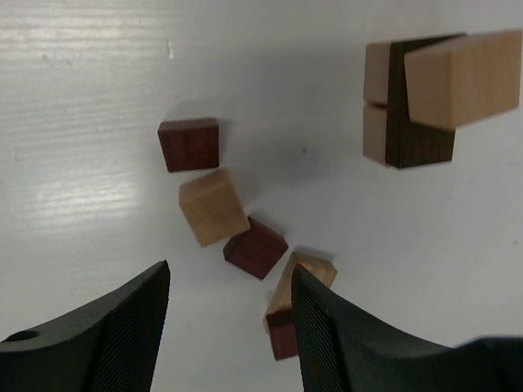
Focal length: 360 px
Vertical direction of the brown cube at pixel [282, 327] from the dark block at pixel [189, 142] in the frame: down
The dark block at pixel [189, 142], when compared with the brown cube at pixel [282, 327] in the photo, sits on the left.
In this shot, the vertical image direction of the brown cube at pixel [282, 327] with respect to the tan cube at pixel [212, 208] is down.
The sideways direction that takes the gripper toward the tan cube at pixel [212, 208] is left.
